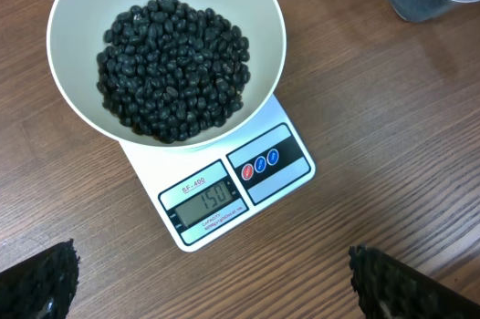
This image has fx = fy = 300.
how far forward along the tool axis is the scale near (215, 183) relative to the finger tips 0.17m
What planar move lines the claw up with the white bowl near (86, 10), no forward motion? 0.11m to the left, 0.07m up
Would a 0.07m advance of the TCP along its approach vector fall short of the white bowl near (86, 10)? yes
